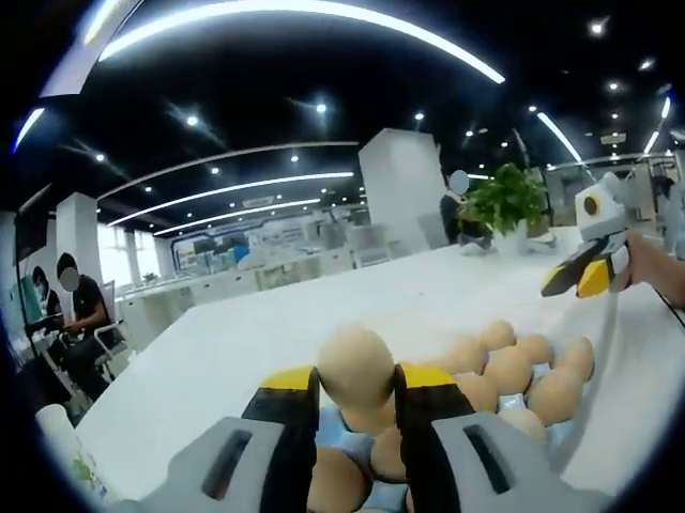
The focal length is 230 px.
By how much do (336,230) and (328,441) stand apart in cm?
340.9

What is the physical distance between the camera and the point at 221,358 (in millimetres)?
323

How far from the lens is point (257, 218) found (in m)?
5.173

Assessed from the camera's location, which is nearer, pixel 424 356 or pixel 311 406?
pixel 311 406

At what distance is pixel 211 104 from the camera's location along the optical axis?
203.3 cm

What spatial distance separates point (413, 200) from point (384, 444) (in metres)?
3.538

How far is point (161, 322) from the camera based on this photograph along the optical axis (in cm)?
208.2

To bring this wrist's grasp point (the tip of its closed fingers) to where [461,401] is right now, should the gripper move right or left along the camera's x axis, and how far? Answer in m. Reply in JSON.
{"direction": "right", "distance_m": 0.044}

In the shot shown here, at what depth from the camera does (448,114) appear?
307.4 centimetres

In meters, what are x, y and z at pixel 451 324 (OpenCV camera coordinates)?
(0.158, 0.101, 0.326)

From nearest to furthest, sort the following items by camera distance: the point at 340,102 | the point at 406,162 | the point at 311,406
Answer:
the point at 311,406 → the point at 340,102 → the point at 406,162

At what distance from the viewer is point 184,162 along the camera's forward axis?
9.317 ft

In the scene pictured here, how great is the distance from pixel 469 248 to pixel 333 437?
0.950 metres

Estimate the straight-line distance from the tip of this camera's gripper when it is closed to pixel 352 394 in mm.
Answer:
36

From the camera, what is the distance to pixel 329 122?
322.3 cm

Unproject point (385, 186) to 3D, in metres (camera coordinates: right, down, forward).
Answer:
(0.564, -1.221, 3.570)

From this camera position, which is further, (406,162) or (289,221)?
(289,221)

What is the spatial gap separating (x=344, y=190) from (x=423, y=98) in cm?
300.6

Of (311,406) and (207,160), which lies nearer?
(311,406)

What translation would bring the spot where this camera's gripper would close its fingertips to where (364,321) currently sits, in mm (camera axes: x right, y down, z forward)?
(27, 64, 294)

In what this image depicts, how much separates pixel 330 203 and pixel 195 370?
547.1cm

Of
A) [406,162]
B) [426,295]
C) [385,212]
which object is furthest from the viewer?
[385,212]

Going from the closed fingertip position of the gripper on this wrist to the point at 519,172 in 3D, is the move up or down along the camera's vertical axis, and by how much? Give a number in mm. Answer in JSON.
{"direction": "up", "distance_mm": 370}

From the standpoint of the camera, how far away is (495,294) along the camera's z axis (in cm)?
39.1

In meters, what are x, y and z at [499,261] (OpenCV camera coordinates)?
(0.499, 0.002, 0.650)

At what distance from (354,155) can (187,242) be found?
15.930 feet

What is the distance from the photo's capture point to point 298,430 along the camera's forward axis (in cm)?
5.6
